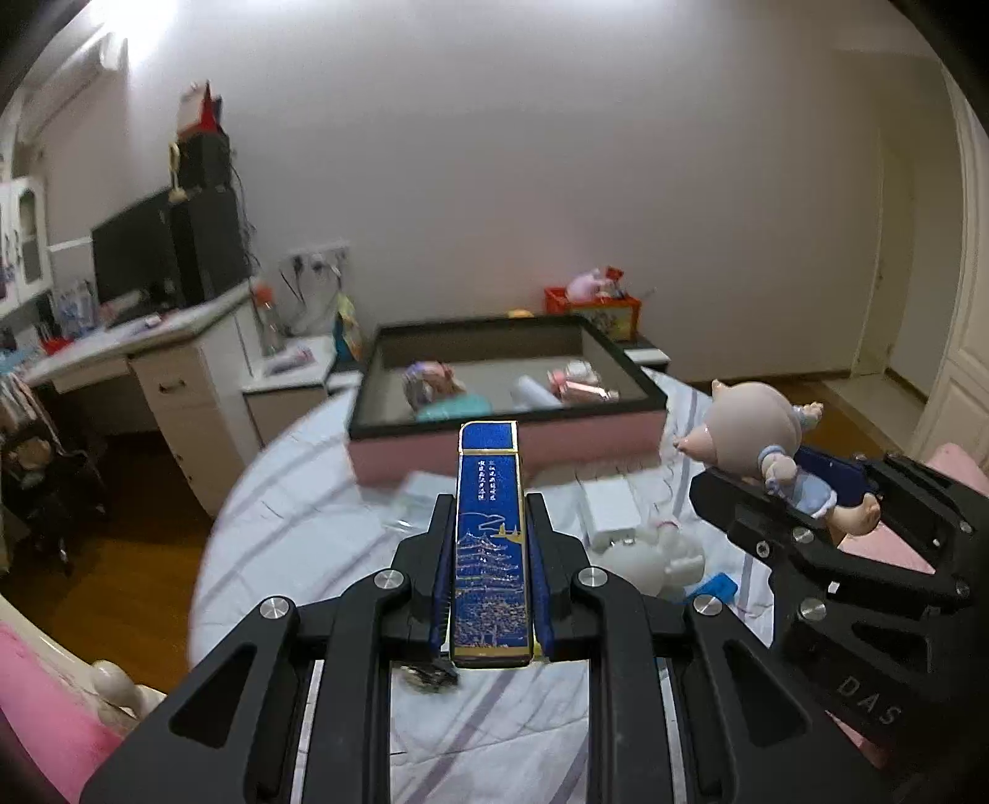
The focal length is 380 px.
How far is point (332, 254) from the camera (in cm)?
124.0
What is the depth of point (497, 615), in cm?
8.2
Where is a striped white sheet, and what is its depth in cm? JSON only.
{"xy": [297, 532], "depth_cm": 25.6}
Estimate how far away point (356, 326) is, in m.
1.29
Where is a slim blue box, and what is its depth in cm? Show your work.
Position in the image: (492, 545)
Edges: (455, 544), (527, 544)
Span in the image = 527 - 455 = 72 px
Physical span ~ 1.9 cm
Depth = focal length * physical span / span in the image = 380 * 1.9 / 72 = 10.0 cm
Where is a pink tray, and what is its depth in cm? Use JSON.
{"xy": [588, 440], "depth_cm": 31.7}
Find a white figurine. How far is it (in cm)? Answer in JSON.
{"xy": [656, 560], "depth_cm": 18.9}
